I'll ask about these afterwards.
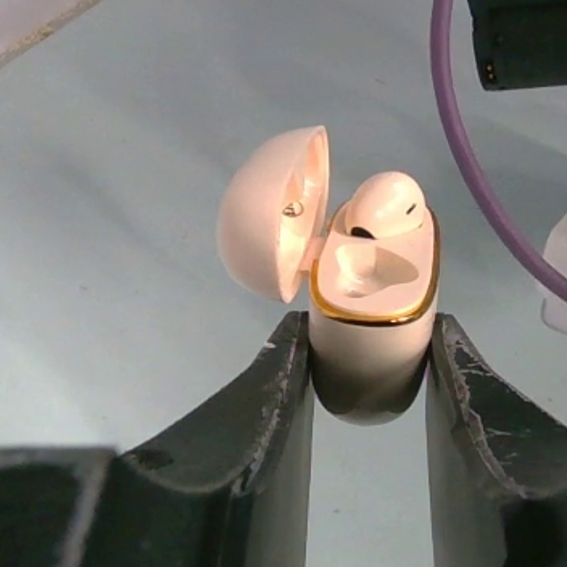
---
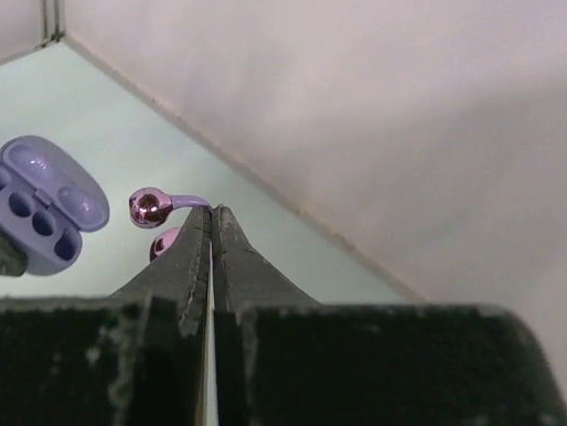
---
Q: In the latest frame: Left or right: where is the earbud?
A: left
